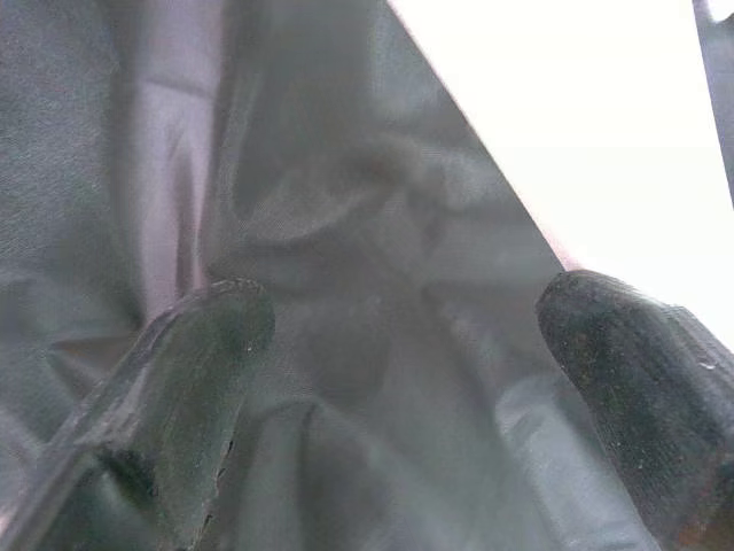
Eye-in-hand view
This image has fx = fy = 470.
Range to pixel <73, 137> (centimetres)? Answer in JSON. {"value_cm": 10.8}
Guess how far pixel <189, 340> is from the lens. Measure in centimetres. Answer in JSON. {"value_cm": 7.0}
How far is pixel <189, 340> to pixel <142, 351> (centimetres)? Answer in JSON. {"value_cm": 0.7}
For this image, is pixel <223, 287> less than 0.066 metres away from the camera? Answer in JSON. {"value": false}
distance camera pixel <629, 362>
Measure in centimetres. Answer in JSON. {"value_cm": 7.1}
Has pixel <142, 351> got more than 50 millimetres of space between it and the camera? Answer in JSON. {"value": true}
